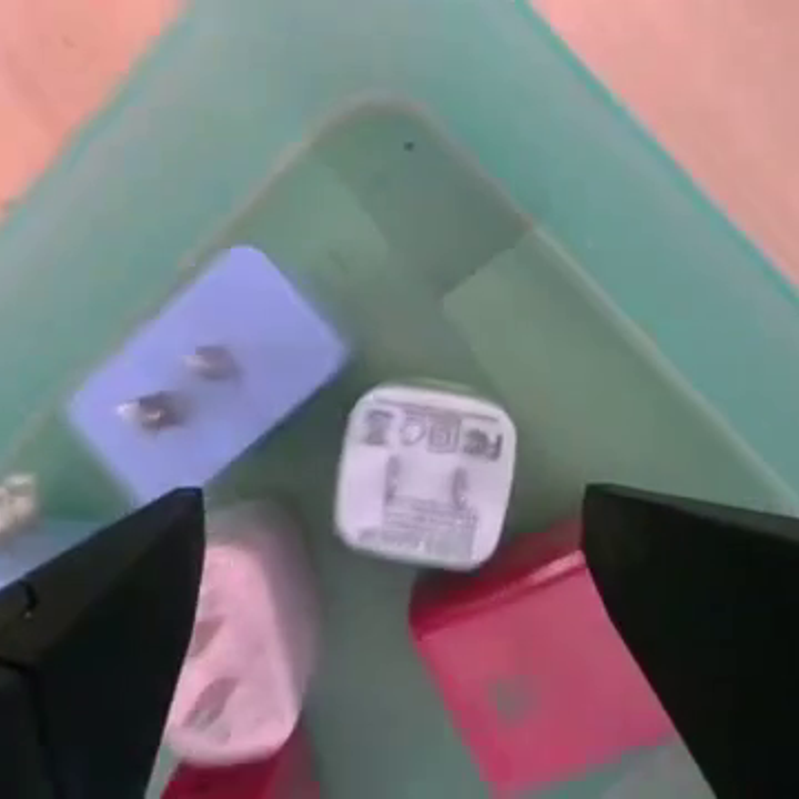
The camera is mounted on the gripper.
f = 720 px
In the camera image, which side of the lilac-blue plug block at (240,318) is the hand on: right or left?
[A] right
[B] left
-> [A] right
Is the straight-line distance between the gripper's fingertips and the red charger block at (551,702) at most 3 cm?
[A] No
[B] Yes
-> [A] No
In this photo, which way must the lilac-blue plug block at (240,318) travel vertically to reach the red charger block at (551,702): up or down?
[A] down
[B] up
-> [A] down
